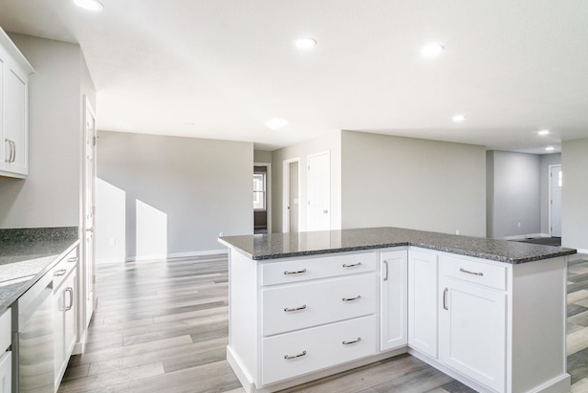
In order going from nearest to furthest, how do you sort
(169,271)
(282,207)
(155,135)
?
(169,271), (155,135), (282,207)

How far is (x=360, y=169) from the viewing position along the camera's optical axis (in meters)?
5.72

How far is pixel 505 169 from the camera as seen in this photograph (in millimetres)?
8544

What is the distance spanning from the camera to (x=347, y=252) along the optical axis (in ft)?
6.88

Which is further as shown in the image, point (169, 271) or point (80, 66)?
point (169, 271)

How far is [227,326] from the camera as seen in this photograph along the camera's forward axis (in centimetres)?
293

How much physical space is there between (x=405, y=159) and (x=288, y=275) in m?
5.06

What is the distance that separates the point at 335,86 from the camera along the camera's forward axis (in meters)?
3.30

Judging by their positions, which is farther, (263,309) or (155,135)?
(155,135)

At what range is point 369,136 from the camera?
230 inches

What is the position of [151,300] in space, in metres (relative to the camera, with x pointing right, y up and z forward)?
(-1.64, -1.20, 3.61)

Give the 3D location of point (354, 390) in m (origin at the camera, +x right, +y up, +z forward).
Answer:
(0.37, -1.21, 1.95)

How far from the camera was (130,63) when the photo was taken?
9.08 ft

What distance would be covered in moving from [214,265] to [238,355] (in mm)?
3374

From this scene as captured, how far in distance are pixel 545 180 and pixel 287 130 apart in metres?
8.22

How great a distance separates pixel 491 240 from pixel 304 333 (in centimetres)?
153

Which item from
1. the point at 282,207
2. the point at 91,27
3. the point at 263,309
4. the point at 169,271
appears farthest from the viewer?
the point at 282,207

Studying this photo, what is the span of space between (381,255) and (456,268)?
0.48 m

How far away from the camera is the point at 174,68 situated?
287 cm

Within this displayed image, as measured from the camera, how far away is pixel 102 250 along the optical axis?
555 centimetres

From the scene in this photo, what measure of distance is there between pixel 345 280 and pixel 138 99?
330cm

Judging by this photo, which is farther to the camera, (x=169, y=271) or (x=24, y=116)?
(x=169, y=271)

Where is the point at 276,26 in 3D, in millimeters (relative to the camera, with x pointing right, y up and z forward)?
(-117, 1152, 2135)
